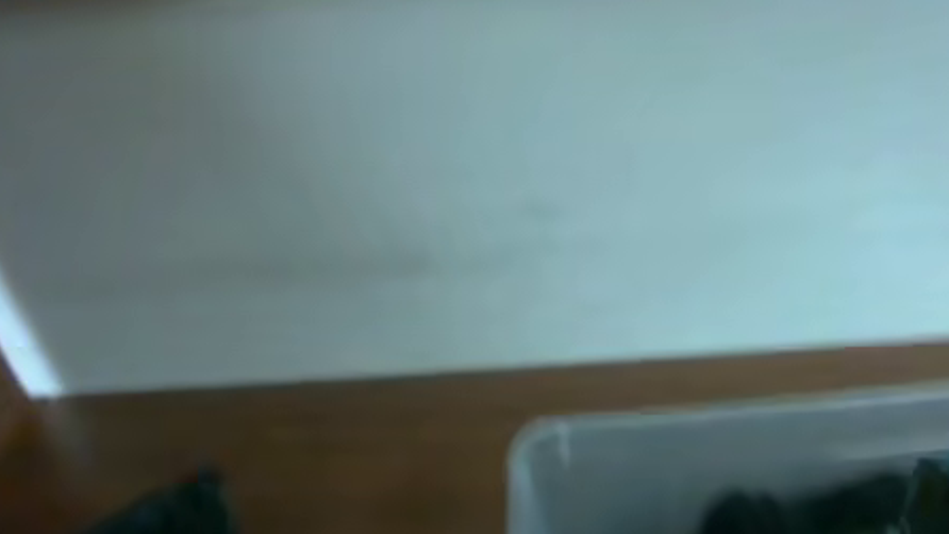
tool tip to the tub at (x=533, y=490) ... 0.333 m
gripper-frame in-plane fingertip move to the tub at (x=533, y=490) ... left by 0.024 m, down by 0.234 m
